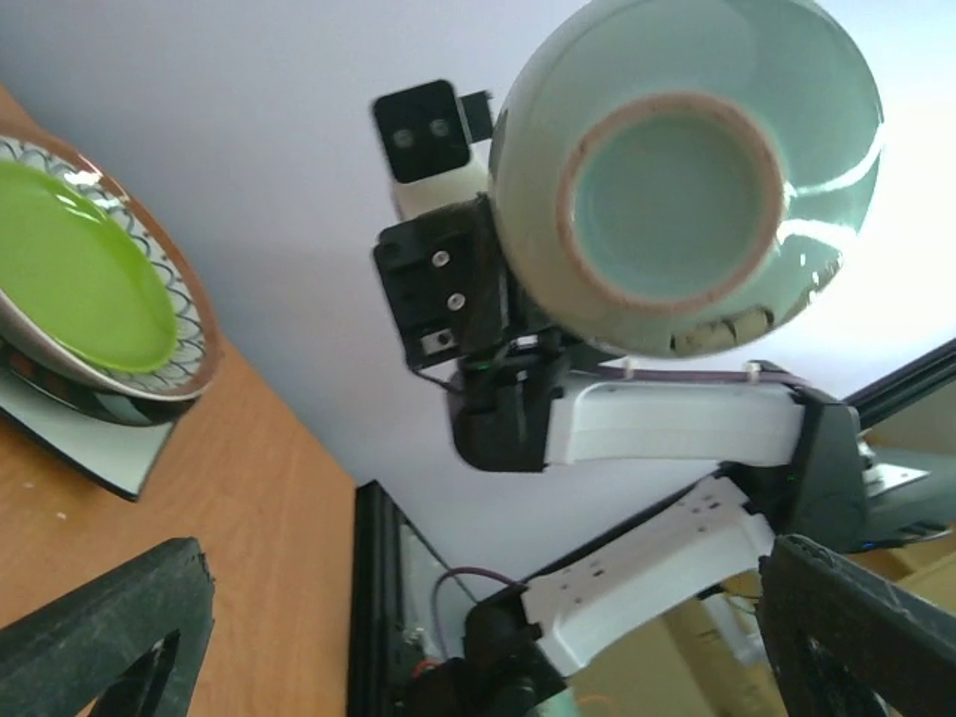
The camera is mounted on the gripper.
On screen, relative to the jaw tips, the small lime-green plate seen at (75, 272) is higher.
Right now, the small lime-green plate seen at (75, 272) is 386 millimeters from the gripper tips.
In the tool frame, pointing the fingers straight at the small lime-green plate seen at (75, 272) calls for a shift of 259 millimeters to the left and 32 millimeters down.
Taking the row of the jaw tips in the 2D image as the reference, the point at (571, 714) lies below it.
